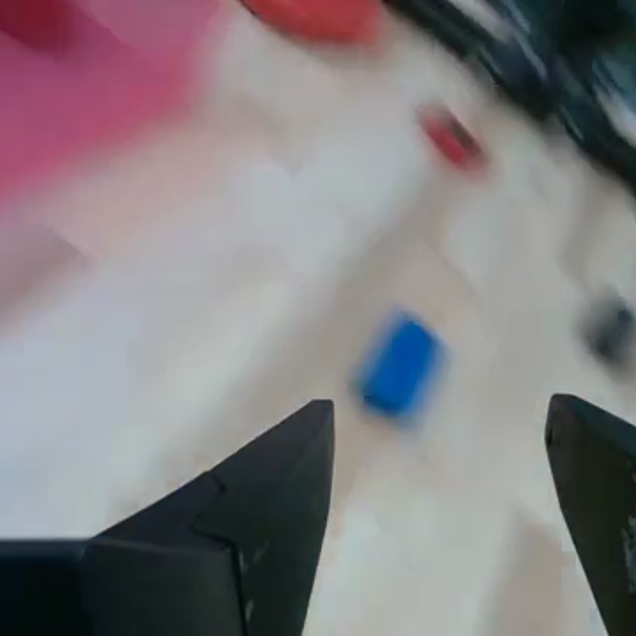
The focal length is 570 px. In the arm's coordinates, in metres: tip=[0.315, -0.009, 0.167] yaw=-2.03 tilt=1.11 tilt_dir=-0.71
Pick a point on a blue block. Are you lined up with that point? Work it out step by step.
Blue block: pixel (400, 364)
Where the gripper would land if lowered vertically: (218, 625)
Offset right in the image ≈ 0.071 m
Offset up in the image ≈ 0.140 m
Image right, in the arm's axes = (cos(yaw), sin(yaw)) = (cos(-2.03), sin(-2.03)) = (-0.443, -0.896)
Image up, in the arm's axes = (-sin(yaw), cos(yaw)) = (0.896, -0.443)
Move = offset right * image right + offset up * image up = 0.071 * (-0.443, -0.896) + 0.140 * (0.896, -0.443) = (0.094, -0.126) m
Target = tip + move = (0.315, -0.009) + (0.094, -0.126) = (0.409, -0.135) m
Distance to move = sqrt(0.094^2 + (-0.126)^2) = 0.157 m
Lined up (within 0.02 m)? 0.157 >= 0.02, so no
